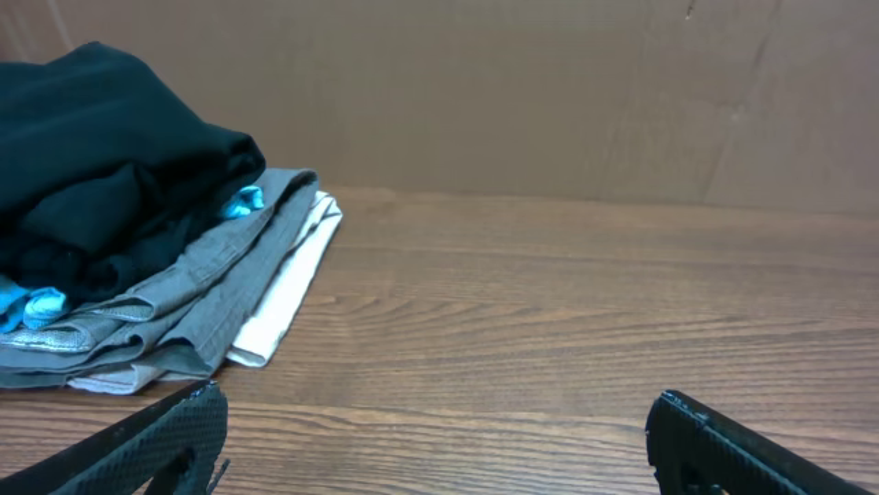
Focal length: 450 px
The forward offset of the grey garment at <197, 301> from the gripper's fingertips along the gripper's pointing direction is 0.191 meters.
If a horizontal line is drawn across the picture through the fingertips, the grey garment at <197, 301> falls above it.
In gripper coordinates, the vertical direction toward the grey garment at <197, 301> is down.
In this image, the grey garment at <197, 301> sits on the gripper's left.
